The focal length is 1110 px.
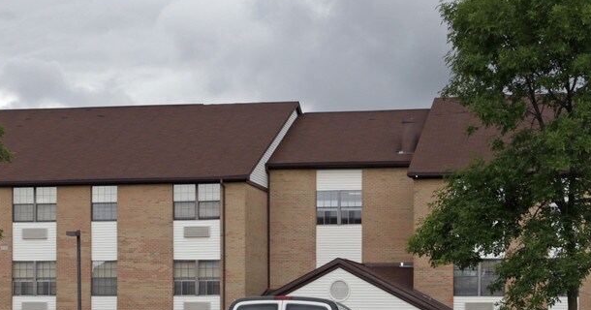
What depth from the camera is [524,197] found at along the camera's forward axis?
20205mm

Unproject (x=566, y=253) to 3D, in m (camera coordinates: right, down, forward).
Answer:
(4.83, 1.75, 19.55)

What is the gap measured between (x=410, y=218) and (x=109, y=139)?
47.6 ft

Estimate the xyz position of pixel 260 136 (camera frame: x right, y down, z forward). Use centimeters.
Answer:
(-158, -83, 5009)

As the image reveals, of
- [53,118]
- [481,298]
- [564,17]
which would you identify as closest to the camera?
[564,17]

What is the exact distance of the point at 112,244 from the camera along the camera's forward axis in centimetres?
4839

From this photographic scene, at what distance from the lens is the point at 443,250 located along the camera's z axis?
20252mm

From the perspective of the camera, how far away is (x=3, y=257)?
4932 centimetres

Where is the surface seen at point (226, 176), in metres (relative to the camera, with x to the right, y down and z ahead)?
(-2.89, 0.92, 46.65)

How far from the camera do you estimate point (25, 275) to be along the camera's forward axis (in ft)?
161

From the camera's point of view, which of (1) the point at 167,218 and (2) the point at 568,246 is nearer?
(2) the point at 568,246

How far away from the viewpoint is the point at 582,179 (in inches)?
771

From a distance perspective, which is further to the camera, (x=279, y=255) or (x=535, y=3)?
(x=279, y=255)

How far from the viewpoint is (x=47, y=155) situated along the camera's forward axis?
5105 cm

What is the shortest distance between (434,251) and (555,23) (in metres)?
4.68

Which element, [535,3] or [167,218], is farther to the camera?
[167,218]

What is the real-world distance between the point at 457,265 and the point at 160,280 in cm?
2863

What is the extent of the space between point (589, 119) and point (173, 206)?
3085 cm

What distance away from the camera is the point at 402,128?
50747 mm

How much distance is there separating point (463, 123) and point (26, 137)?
20.6m

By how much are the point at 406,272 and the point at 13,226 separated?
17.4m

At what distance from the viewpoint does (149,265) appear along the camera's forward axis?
157ft

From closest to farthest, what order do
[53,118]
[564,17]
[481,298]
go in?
[564,17] → [481,298] → [53,118]
